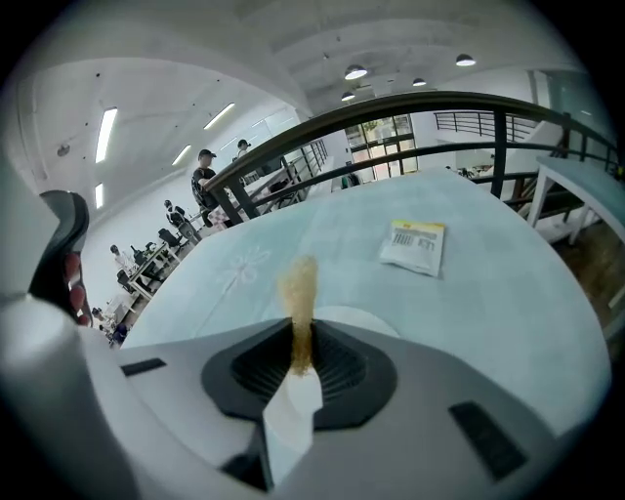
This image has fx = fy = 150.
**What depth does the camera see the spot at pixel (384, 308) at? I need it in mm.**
154 mm

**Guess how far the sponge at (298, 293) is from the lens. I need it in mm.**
95 mm

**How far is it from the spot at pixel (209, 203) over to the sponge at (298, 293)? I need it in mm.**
2533 mm

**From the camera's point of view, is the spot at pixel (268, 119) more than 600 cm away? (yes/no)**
no

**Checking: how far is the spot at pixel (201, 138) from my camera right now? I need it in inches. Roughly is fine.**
144 in

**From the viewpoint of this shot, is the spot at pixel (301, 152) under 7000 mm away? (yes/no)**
yes

